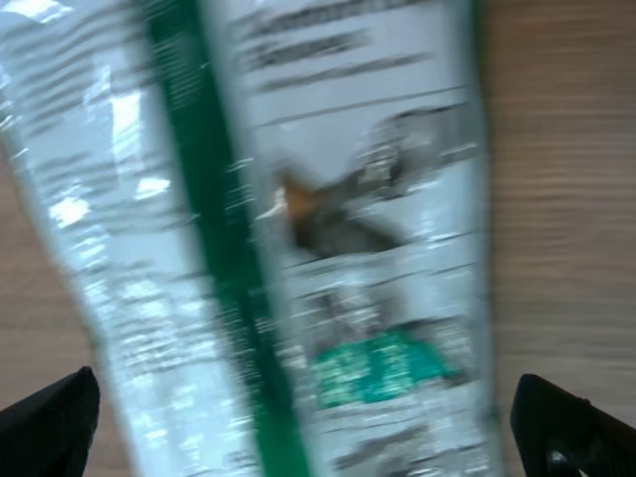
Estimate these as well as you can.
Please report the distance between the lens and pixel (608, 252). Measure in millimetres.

Depth: 135mm.

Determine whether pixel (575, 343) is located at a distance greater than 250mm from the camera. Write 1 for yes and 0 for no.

0

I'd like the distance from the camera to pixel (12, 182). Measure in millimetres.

Approximately 137mm.

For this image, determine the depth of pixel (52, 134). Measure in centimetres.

Roughly 12.7cm.

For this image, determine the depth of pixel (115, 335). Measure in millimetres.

About 145mm.

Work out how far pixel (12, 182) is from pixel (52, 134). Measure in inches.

That's roughly 1.0in.

